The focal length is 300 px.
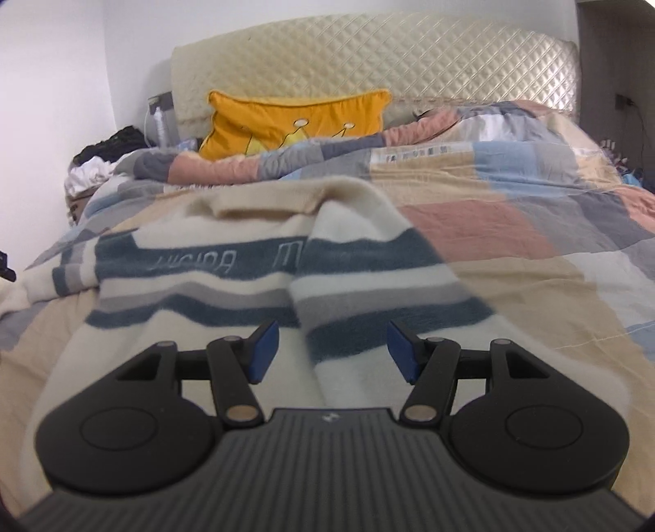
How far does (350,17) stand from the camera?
0.89 metres

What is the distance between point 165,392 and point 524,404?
82 millimetres

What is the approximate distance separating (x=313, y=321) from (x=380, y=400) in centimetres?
9.5

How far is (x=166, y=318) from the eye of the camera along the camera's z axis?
274 mm

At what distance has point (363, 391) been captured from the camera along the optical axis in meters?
0.20

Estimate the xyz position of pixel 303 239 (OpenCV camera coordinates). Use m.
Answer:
(-0.039, -0.020, 0.421)

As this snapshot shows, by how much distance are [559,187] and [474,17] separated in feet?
2.69

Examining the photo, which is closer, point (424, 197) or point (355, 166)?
point (424, 197)

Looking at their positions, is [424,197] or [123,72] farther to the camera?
[123,72]

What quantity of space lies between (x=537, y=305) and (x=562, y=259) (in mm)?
138

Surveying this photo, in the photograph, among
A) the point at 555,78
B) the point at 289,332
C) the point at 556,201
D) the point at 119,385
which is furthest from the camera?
the point at 555,78

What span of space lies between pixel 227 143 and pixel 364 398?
95.7cm

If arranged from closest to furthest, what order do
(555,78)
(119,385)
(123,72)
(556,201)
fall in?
1. (119,385)
2. (556,201)
3. (555,78)
4. (123,72)

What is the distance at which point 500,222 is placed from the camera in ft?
1.49

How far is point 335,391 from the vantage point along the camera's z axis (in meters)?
0.21

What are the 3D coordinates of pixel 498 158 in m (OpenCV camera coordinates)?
(0.391, -0.224, 0.617)

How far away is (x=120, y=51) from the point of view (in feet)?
3.41

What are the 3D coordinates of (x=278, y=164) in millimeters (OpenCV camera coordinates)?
(-133, -224, 737)

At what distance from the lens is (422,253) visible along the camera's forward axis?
0.34m

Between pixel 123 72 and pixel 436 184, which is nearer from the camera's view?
pixel 436 184

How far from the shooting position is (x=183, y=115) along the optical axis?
113.4 cm

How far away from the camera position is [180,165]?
28.14 inches

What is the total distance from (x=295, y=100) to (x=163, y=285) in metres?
0.89
